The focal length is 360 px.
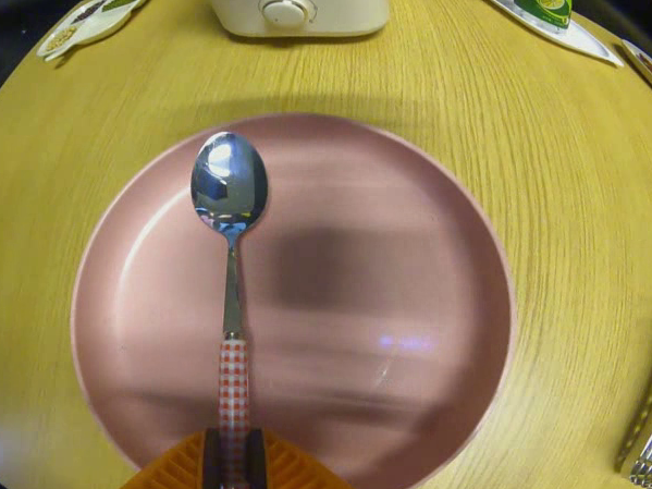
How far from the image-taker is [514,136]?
19.0cm

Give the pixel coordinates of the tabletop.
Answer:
[545,142]

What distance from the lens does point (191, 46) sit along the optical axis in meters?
0.25

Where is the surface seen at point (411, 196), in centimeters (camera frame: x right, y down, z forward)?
(4.2, -2.7, 16.9)

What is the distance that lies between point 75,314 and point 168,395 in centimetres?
6.8

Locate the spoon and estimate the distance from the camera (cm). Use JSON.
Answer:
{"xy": [231, 251], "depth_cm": 16.6}

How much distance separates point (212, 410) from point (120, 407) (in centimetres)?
4.8

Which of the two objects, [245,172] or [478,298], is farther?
[245,172]

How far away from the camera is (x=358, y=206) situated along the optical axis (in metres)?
0.17

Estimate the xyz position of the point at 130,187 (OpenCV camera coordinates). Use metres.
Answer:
(-0.098, -0.037, 0.163)

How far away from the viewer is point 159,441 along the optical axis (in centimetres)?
13.3

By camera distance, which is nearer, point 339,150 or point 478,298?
point 478,298

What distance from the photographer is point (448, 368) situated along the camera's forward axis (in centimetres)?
14.3

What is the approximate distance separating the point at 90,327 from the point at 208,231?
0.08 meters

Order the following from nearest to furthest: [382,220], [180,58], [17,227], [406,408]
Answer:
[406,408]
[382,220]
[17,227]
[180,58]

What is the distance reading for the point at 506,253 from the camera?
0.551 ft

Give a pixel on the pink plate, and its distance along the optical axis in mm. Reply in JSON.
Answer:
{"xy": [382, 327], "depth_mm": 155}

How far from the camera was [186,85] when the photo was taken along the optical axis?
0.756 feet

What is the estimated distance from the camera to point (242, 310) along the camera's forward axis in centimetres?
16.2

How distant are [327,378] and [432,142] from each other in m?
0.15
